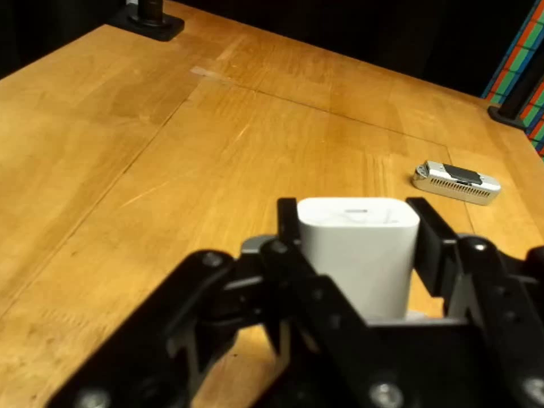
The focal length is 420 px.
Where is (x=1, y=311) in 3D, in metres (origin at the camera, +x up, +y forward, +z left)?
(-0.058, 0.229, 0.144)

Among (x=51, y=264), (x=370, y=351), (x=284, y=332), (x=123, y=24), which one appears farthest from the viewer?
(x=123, y=24)

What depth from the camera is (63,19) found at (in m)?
0.57

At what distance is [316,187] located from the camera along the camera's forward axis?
38.4 centimetres

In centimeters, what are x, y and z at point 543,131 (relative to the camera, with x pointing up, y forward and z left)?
(15.4, 85.4, -57.3)

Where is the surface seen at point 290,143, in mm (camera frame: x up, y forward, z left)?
(64, 435, -20)

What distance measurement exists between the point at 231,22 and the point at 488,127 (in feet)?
1.44

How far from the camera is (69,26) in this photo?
0.58 meters

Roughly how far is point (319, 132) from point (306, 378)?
41.0 cm

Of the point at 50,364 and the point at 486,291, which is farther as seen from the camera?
the point at 50,364

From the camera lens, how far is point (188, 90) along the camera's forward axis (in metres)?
0.47

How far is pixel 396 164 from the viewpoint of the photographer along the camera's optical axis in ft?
1.49

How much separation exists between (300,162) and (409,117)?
0.776 ft

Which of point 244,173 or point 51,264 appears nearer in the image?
point 51,264

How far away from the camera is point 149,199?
12.66 inches

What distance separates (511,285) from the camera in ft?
0.30

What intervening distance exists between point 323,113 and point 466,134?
21.3 centimetres

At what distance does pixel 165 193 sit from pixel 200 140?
8.9 cm

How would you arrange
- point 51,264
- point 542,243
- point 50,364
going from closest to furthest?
point 50,364 → point 51,264 → point 542,243

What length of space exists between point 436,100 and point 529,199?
0.787 feet

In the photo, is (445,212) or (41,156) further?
(445,212)

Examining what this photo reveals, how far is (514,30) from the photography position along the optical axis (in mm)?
658

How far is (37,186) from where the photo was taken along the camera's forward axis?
1.004ft
